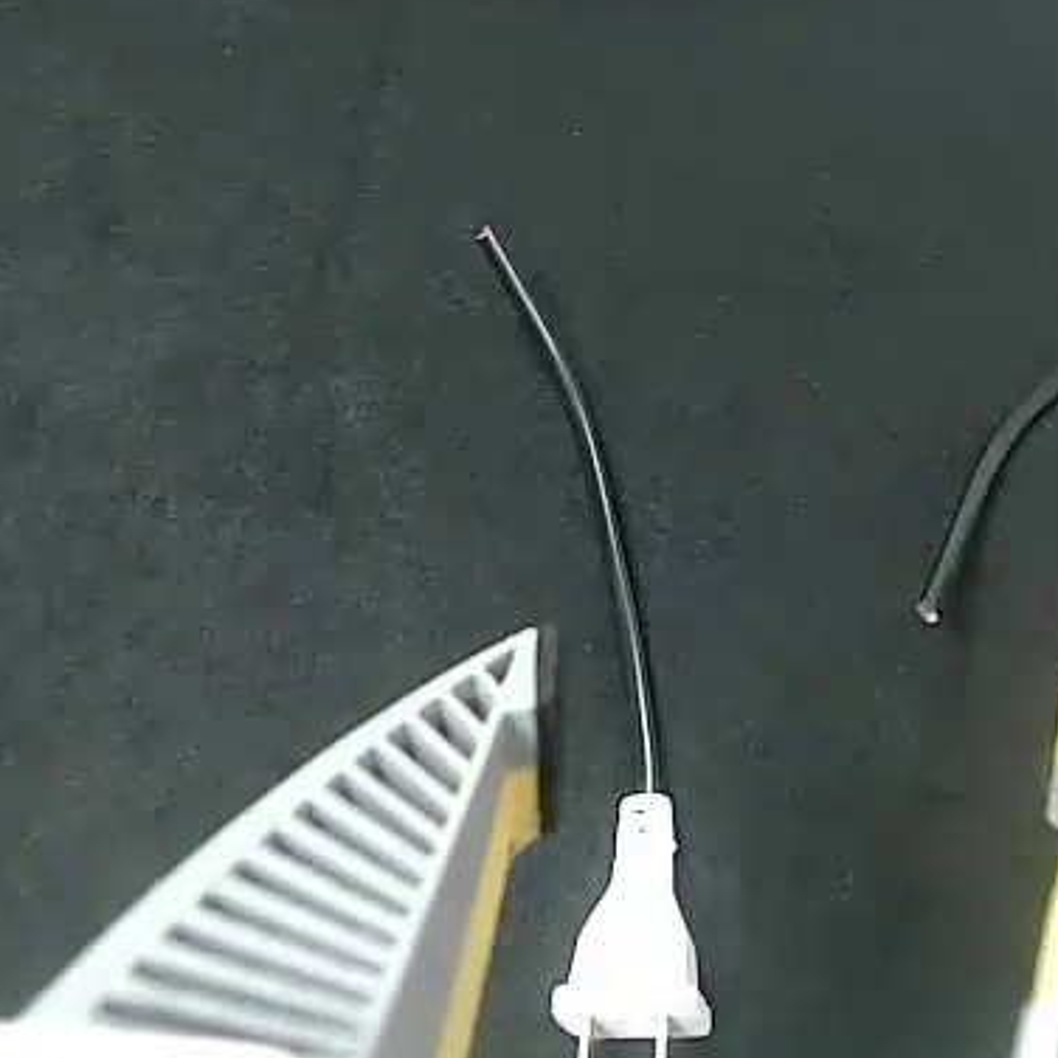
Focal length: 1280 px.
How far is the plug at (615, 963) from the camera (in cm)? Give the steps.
True size: about 2.0 cm
Edge pixels: (570, 972), (694, 948)
Size in pixels = sqrt((694 - 570)^2 + (972 - 948)^2) = 126 px
Depth = focal length * true size / size in pixels = 1280 * 2.0 / 126 = 20.3 cm
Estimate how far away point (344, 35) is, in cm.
31.6
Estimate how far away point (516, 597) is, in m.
0.245
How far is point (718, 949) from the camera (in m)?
0.216
